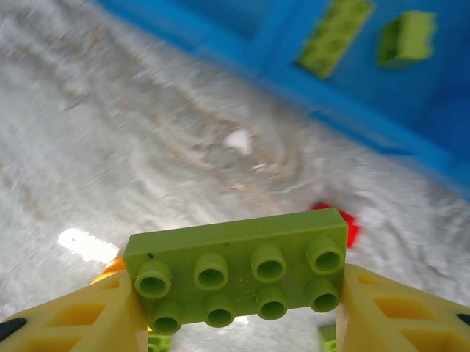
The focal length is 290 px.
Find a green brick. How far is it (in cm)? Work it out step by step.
Pixel: (265, 267)
Opposite edges: (134, 286), (344, 258)
Span in the image = √((344 − 134)² + (286 − 258)²) = 212 px
Physical span ≈ 5.8 cm
Depth = focal length × physical span / span in the image = 290 × 5.8 / 212 = 7.9 cm
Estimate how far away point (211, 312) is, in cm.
8.6
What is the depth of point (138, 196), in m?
0.229
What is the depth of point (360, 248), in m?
0.251
